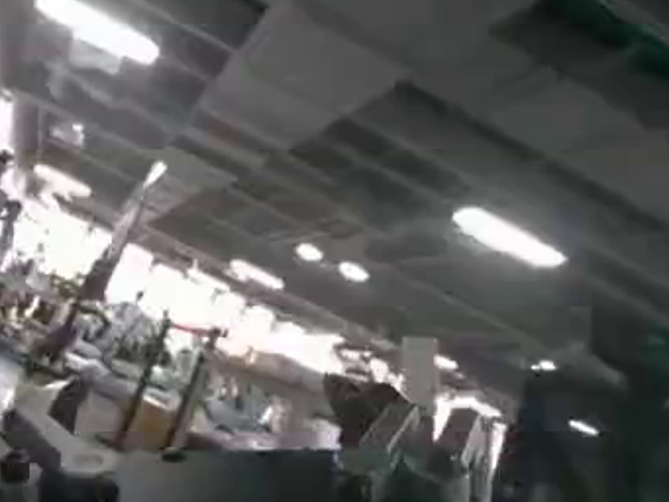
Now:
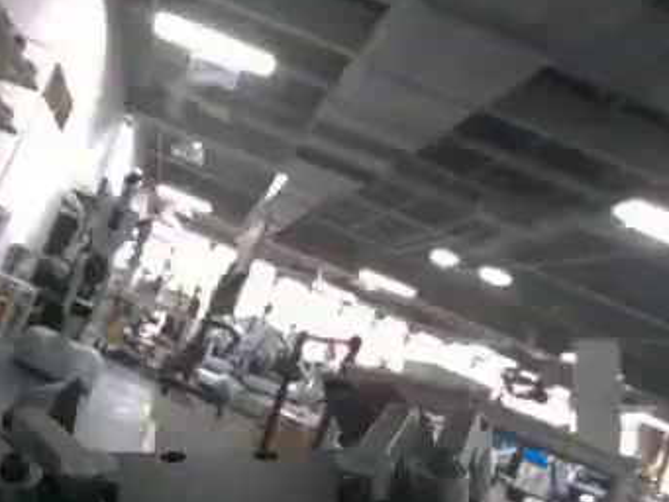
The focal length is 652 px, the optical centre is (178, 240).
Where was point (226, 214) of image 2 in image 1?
[105, 199]
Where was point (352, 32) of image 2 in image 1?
[233, 29]
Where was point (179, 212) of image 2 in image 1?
[57, 194]
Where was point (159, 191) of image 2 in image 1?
[38, 171]
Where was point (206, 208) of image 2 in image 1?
[85, 192]
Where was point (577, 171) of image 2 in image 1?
[427, 179]
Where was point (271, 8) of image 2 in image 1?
out of view
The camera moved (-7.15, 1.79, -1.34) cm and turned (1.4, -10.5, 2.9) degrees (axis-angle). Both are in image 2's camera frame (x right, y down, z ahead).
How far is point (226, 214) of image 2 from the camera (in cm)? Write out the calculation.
Same point in image 1: (105, 199)
Lens distortion: small
Without the rotation = (105, 199) rotated by (-1.4, 10.5, -2.9) degrees = (223, 216)
Parallax in x = 223 - 226 = -3 px, too small to triangulate
Depth by eye ≈ 925.9 cm
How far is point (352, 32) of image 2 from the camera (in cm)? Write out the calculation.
Same point in image 1: (233, 29)
Lens distortion: small
Without the rotation = (233, 29) rotated by (-1.4, 10.5, -2.9) degrees = (345, 35)
Parallax in x = 345 - 352 = -7 px, too small to triangulate
Depth by eye ≈ 544.2 cm
